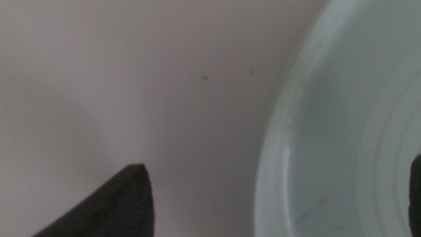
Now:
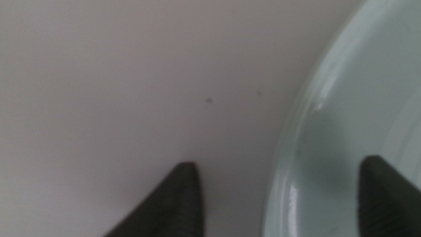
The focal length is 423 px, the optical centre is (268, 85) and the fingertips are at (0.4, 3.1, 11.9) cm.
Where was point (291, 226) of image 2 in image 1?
[283, 195]
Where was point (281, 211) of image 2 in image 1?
[273, 178]
